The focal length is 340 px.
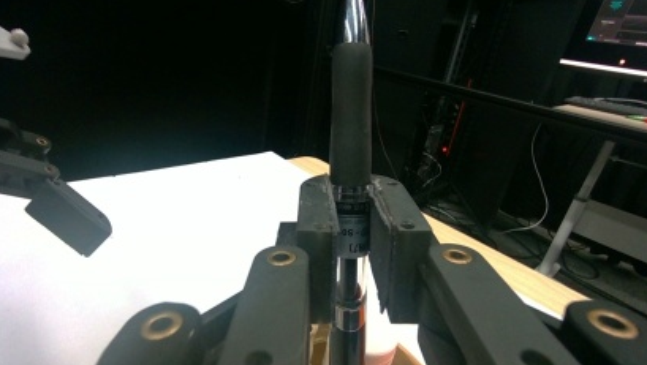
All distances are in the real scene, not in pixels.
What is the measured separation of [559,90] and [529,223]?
2.042 feet

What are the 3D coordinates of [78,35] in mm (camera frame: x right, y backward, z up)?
(-594, -818, 356)

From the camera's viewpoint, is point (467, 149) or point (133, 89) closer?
point (133, 89)

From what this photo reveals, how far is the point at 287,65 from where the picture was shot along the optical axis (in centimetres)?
134.9

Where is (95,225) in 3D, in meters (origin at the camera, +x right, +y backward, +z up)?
(-0.124, -0.183, -0.023)

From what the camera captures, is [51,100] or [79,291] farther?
[51,100]

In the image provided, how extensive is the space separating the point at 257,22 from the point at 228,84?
0.779 ft

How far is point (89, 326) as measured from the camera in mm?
230

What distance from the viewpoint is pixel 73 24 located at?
0.805m

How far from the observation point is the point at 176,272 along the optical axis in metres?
0.290

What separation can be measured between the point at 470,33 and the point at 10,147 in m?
1.953

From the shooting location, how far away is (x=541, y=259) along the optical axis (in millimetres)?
1548

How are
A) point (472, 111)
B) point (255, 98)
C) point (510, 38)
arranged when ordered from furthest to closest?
point (472, 111)
point (510, 38)
point (255, 98)

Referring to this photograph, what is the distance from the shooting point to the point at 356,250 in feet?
0.302

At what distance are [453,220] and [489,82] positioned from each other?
69.6 cm

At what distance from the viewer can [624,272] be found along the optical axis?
1.580 m

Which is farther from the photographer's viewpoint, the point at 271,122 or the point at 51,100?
the point at 271,122

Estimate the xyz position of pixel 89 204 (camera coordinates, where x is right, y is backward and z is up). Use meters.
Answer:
(-0.131, -0.188, -0.012)

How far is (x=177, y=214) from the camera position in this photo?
37.2 centimetres

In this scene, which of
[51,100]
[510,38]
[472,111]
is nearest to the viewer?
[51,100]

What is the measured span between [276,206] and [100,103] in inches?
29.45

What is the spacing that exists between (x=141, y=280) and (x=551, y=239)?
1.809m

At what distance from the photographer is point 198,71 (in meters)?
1.076
